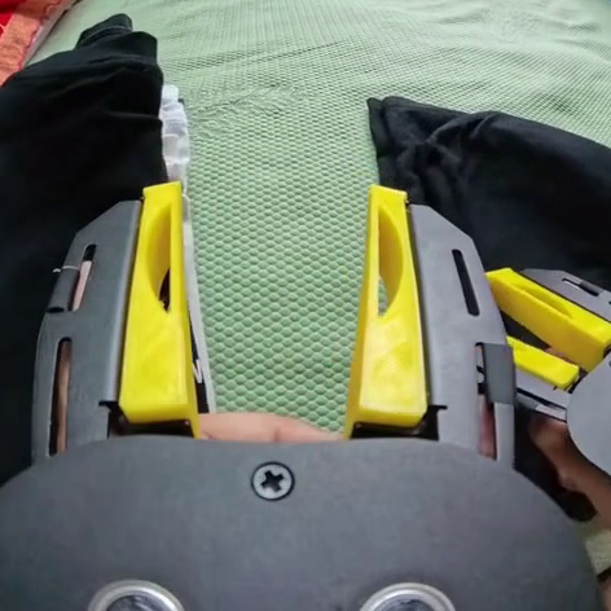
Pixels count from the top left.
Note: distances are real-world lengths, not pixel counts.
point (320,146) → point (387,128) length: 8.9 cm
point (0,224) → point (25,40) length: 62.7 cm
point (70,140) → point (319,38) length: 52.2 cm
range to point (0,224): 18.7 cm
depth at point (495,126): 38.0 cm
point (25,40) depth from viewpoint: 44.8 cm
